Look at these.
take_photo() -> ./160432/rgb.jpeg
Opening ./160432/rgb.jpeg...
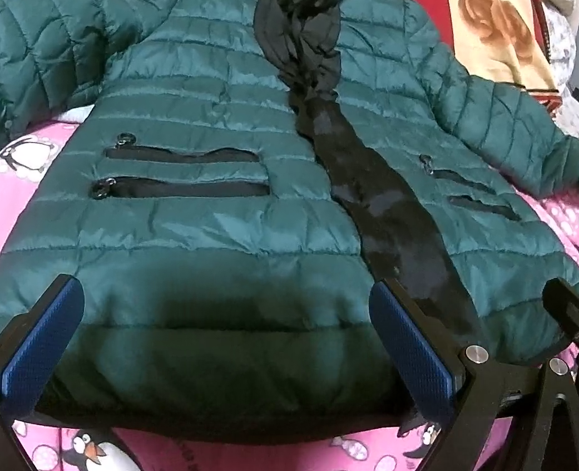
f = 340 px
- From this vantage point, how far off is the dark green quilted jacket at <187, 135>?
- 248 millimeters
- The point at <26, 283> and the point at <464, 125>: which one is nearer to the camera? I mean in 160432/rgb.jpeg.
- the point at <26, 283>
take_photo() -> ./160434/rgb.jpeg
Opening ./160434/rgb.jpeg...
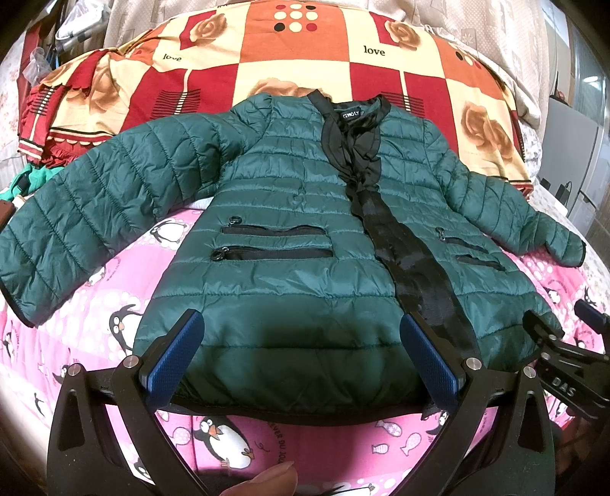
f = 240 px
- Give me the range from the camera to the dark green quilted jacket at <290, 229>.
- 249 millimeters
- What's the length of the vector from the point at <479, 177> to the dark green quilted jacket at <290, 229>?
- 463 millimeters
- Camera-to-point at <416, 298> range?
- 171 millimeters
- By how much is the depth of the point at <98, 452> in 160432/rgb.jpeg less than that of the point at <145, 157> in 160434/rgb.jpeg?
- 119 millimeters
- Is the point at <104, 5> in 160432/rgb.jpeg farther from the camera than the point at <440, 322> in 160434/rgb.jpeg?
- yes
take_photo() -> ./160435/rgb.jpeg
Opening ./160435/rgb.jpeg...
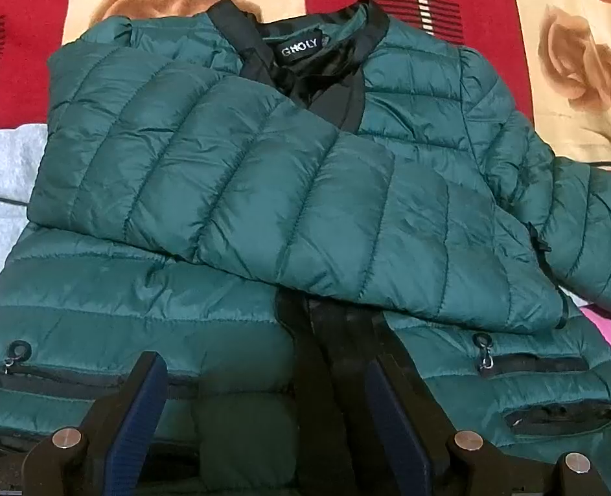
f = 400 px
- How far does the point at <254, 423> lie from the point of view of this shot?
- 154 millimeters
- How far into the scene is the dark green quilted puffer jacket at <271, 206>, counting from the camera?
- 234 millimeters
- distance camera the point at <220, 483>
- 130 millimeters
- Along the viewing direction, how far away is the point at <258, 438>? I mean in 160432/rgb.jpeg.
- 123 millimeters
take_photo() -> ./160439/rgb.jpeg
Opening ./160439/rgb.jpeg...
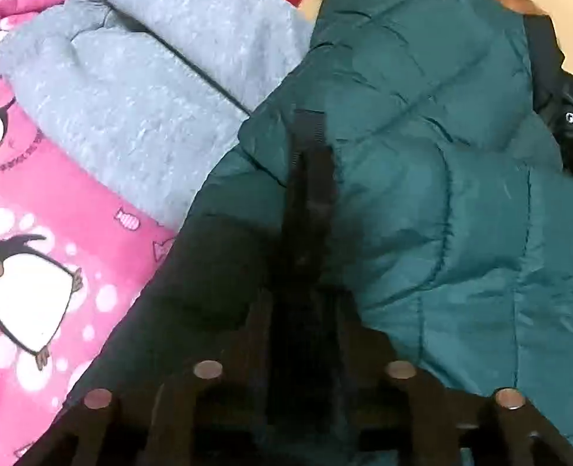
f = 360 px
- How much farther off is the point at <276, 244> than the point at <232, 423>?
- 90 millimeters
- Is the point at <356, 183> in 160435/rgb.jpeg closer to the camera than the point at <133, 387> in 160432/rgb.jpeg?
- no
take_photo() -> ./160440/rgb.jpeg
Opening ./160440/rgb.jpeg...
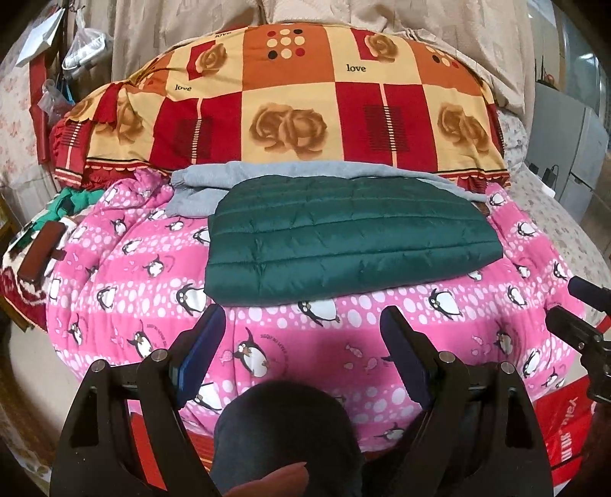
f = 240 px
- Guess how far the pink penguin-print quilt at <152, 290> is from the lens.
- 308 millimeters
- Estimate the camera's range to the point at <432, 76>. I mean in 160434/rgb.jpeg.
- 414 millimeters
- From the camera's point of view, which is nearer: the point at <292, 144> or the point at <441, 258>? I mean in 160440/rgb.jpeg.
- the point at <441, 258>
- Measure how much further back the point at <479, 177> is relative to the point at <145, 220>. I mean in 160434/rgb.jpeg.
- 142 millimeters
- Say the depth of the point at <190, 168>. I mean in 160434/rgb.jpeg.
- 290 millimeters
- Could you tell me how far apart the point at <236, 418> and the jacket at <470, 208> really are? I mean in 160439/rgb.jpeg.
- 140 millimeters
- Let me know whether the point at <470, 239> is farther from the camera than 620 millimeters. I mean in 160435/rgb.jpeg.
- no
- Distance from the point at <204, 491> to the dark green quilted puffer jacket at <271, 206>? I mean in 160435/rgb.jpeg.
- 159 millimeters
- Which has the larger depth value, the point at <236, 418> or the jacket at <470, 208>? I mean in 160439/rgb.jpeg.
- the jacket at <470, 208>
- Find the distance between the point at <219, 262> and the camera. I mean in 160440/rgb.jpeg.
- 273 millimeters
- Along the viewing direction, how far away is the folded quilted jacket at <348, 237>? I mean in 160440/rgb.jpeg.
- 283 millimeters
